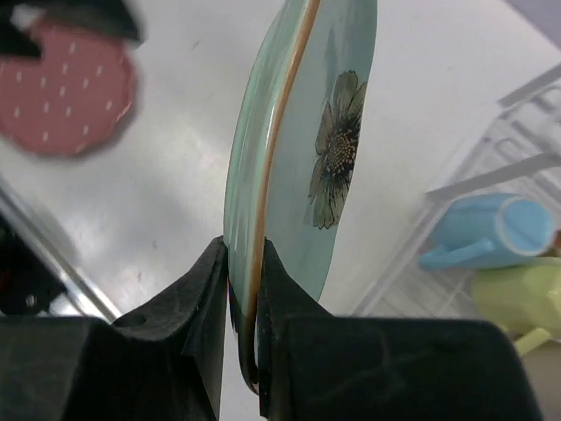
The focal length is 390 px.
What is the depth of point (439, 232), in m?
0.439
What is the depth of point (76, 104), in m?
0.510
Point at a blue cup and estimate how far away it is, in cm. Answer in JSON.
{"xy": [499, 230], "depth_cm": 36.2}
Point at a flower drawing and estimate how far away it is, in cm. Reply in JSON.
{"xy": [339, 133], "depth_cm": 23.5}
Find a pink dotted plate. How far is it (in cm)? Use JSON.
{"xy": [61, 103], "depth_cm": 50.9}
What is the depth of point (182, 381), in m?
0.061
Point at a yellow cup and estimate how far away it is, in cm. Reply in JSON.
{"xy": [521, 298], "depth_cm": 37.7}
